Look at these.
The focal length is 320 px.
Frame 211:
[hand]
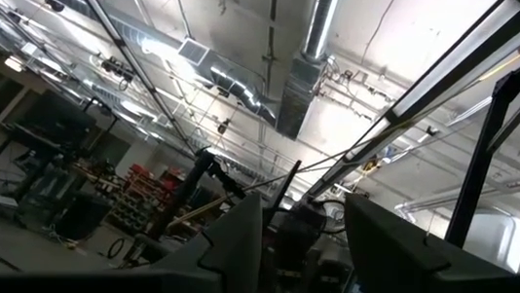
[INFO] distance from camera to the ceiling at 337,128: 3.8 m
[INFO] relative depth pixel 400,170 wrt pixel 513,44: 2.7 m
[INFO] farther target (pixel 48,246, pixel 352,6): pixel 48,246
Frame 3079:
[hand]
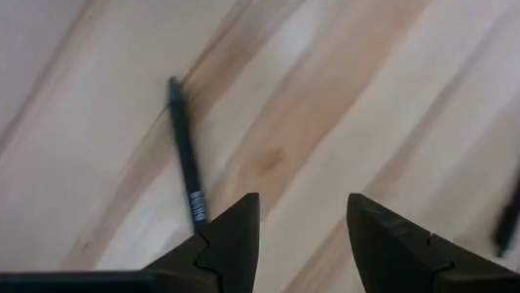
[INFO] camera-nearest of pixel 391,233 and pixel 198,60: pixel 391,233
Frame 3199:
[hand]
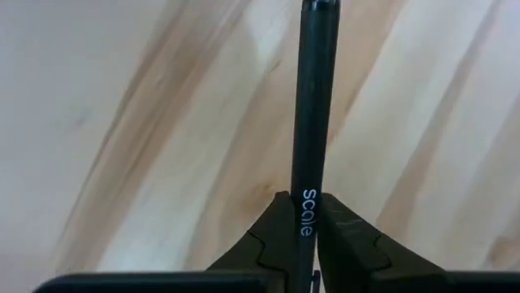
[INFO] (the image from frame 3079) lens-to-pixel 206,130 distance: 0.2 m
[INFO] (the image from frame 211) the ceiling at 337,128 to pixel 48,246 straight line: 3.3 m
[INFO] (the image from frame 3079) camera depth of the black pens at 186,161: 0.2 m
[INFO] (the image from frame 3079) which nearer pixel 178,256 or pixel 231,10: pixel 178,256
